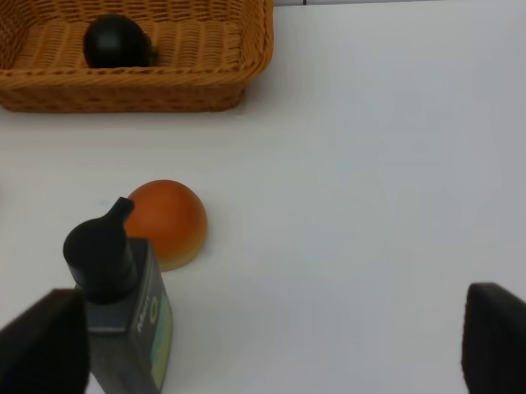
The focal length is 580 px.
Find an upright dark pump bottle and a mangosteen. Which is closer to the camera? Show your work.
Upright dark pump bottle: pixel (122, 310), depth ~ 29.4 cm
Mangosteen: pixel (116, 41), depth ~ 53.3 cm
Depths: 29.4 < 53.3
Closer: upright dark pump bottle
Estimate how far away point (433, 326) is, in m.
0.402
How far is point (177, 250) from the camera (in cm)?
41.3
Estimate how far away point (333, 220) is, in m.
0.463
